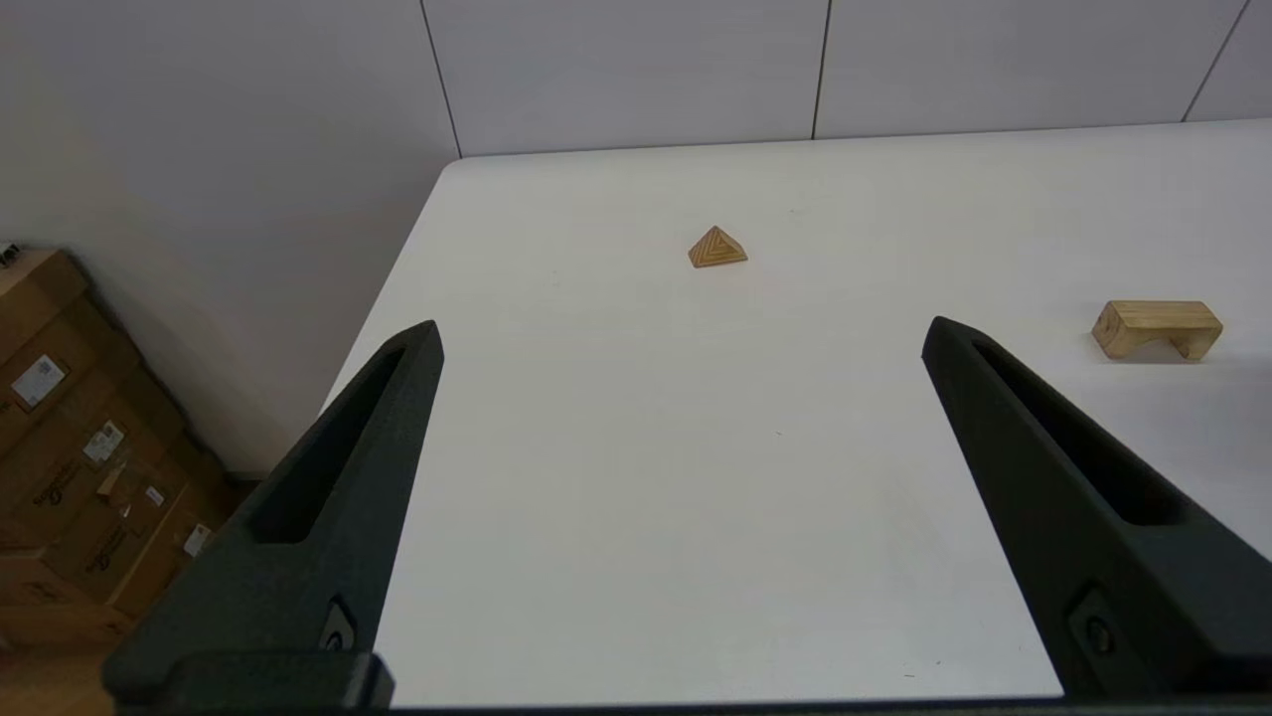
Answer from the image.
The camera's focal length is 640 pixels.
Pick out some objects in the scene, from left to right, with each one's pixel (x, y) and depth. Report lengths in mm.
- brown cardboard box: [39, 373], 858 mm
- brown cardboard box: [40, 283], 857 mm
- brown cardboard box: [45, 482], 875 mm
- brown cardboard box: [81, 404], 923 mm
- brown cardboard box: [106, 538], 975 mm
- brown cardboard box: [193, 520], 1161 mm
- wooden triangular block: [715, 247], 552 mm
- wooden arch block: [1122, 326], 427 mm

